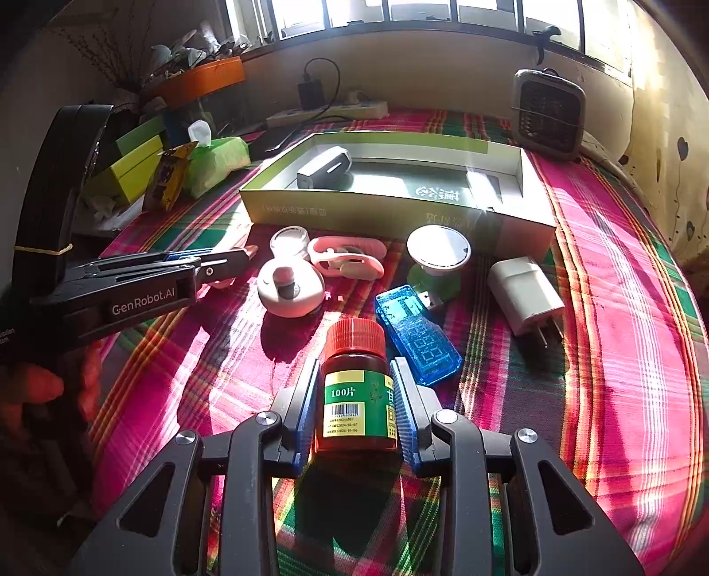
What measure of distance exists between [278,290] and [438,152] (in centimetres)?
22.8

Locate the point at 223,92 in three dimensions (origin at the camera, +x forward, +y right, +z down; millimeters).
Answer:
(475, -318, -505)

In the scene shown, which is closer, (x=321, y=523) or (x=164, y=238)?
(x=321, y=523)

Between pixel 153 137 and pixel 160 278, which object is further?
pixel 153 137

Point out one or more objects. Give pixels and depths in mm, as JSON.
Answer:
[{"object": "red cap", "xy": [355, 338], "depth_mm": 111}, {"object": "pink clip", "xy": [346, 261], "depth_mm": 161}, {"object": "white round cap", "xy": [439, 249], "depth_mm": 135}, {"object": "white charger", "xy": [525, 294], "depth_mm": 123}, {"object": "white jar", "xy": [289, 241], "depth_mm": 180}, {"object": "blue USB meter", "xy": [415, 336], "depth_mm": 124}]

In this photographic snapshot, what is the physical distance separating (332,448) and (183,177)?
0.367m

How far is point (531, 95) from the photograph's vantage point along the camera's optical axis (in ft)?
0.796

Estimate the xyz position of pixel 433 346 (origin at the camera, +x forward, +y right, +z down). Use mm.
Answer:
(120, 37, 22)

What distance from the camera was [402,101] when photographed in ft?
1.564

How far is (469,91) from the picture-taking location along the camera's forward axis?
407mm

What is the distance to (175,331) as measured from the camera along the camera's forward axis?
6.38 inches

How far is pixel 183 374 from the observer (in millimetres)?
139

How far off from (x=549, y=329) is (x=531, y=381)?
3.6cm

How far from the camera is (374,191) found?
0.772 ft

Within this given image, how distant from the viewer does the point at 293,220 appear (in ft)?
0.689

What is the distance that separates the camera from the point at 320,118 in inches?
17.83

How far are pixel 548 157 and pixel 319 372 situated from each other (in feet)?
1.403

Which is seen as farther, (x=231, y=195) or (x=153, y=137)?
(x=153, y=137)
